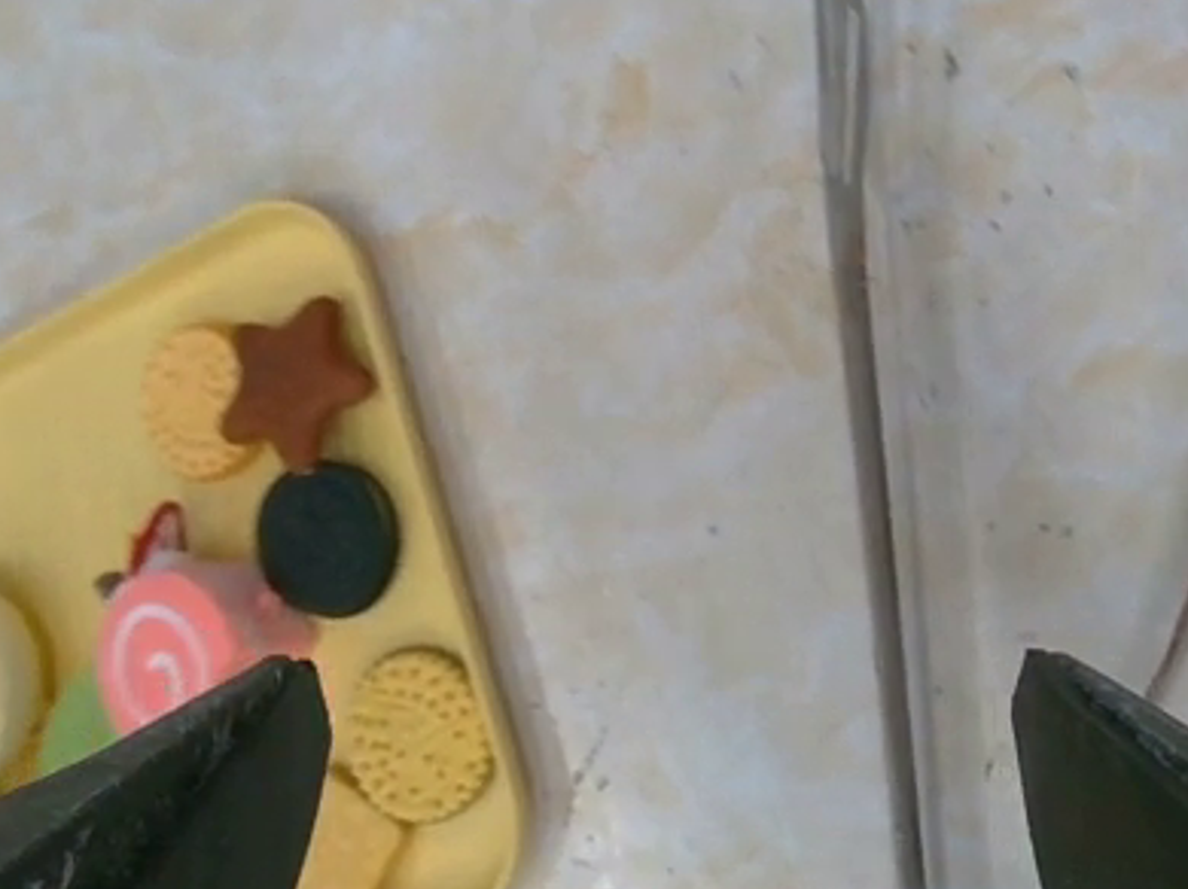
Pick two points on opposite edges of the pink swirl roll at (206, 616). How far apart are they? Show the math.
Physical size ≈ 5.6 cm
Opposite edges: (100, 664), (269, 589)
Apparent size = √((269 - 100)² + (664 - 589)²) = 185 px
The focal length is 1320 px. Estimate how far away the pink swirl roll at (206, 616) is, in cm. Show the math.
Distance = focal length · physical size / apparent size = 1320 · 5.6 / 185 = 40.0 cm
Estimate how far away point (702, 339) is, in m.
0.35
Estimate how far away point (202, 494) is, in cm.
41.5
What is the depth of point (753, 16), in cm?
34.4
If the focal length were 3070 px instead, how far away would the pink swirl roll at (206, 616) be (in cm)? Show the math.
Distance = focal length · physical size / apparent size = 3070 · 5.6 / 185 = 92.9 cm
